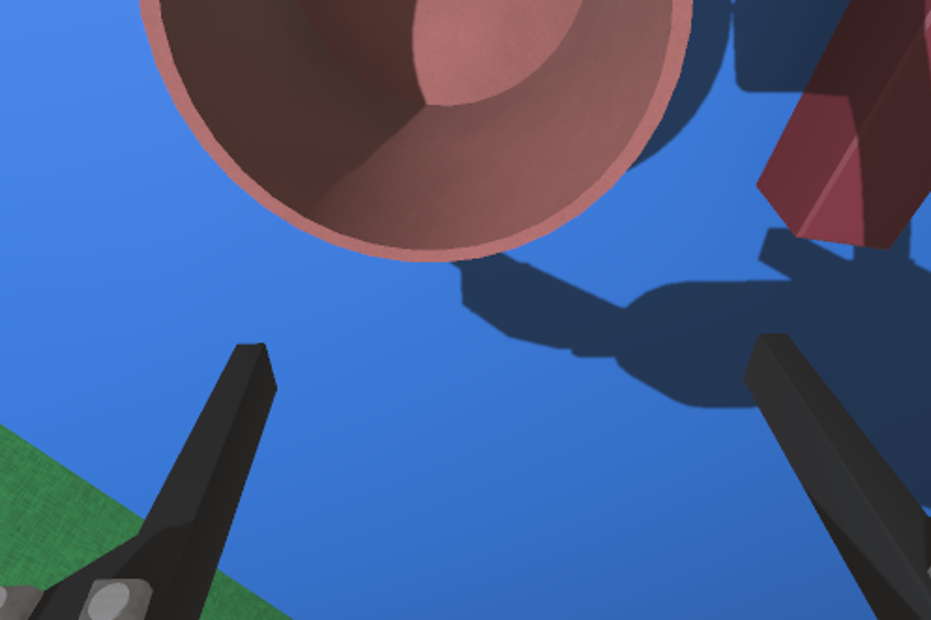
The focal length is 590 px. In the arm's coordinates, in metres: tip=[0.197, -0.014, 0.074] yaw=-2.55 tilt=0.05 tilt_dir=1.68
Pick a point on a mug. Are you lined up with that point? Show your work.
Mug: at (416, 17)
Spot straight below the gripper: (497, 163)
Gap right in the picture ≈ -0.023 m
Gap up in the picture ≈ 0.045 m
Picture right, in the arm's axes = (cos(yaw), sin(yaw)) = (cos(-2.55), sin(-2.55)) = (-0.830, -0.558)
Picture up, in the arm's axes = (-sin(yaw), cos(yaw)) = (0.558, -0.830)
Move = gap right × picture right + gap up × picture up = -0.023 × (-0.830, -0.558) + 0.045 × (0.558, -0.830) = (0.044, -0.025) m
Goal = tip + move = (0.197, -0.014) + (0.044, -0.025) = (0.241, -0.039) m
Distance to move = √(0.044² + (-0.025)²) = 0.051 m
Lined up (within 0.02 m)? 0.051 ≥ 0.02, so no
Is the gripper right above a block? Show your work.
Block: at (916, 60)
Spot straight below the gripper: (497, 163)
Gap right in the picture ≈ 0.096 m
Gap up in the picture ≈ 0.043 m
Picture right, in the arm's axes = (cos(yaw), sin(yaw)) = (cos(-2.55), sin(-2.55)) = (-0.830, -0.558)
Picture up, in the arm's axes = (-sin(yaw), cos(yaw)) = (0.558, -0.830)
Move = gap right × picture right + gap up × picture up = 0.096 × (-0.830, -0.558) + 0.043 × (0.558, -0.830) = (-0.056, -0.089) m
Goal = tip + move = (0.197, -0.014) + (-0.056, -0.089) = (0.141, -0.103) m
Distance to move = √((-0.056)² + (-0.089)²) = 0.105 m
Lined up (within 0.02 m)? 0.105 ≥ 0.02, so no
